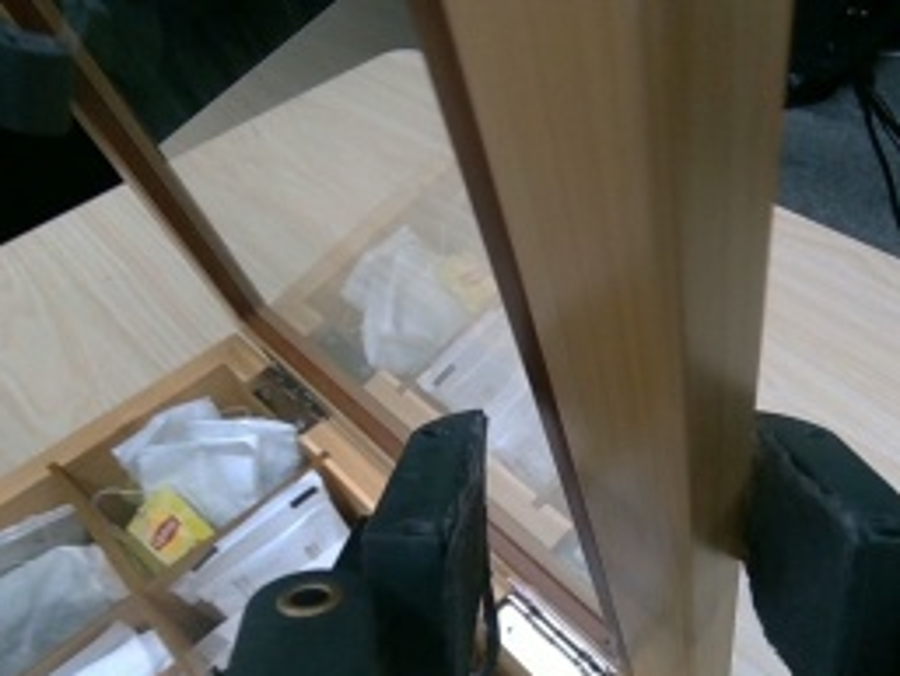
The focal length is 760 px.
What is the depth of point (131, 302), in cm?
43.5
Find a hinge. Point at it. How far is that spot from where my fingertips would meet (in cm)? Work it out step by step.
Where the fingertips would meet: at (608, 463), depth: about 11.2 cm
Hinge: at (572, 674), depth: about 20.5 cm
Forward = object depth - fingertip depth = 20.5 - 11.2 = 9.3 cm
Right of the fingertips: about -0.2 cm
Down from the fingertips: about 6.2 cm
Total distance = sqrt(forward^2 + right^2 + down^2) = sqrt(9.3^2 + (-0.2)^2 + 6.2^2) = 11.2 cm
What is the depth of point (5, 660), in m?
0.224
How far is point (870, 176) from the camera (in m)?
1.473
